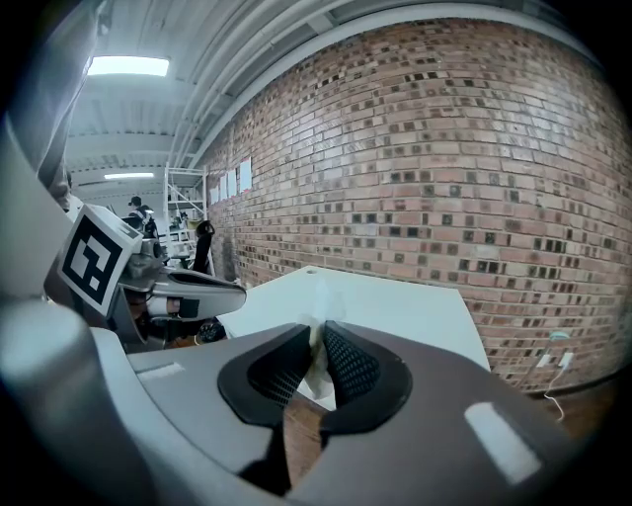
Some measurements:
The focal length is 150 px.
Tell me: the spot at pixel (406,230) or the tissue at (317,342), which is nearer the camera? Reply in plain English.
the tissue at (317,342)
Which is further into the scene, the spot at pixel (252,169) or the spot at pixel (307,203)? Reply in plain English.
Farther: the spot at pixel (252,169)
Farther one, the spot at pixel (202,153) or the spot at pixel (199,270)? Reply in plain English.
The spot at pixel (202,153) is deeper.
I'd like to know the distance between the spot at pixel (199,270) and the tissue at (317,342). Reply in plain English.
They're about 162 centimeters apart.
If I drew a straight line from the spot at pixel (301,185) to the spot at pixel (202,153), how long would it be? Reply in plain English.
Around 266 centimeters.
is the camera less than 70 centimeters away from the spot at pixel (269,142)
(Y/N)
N
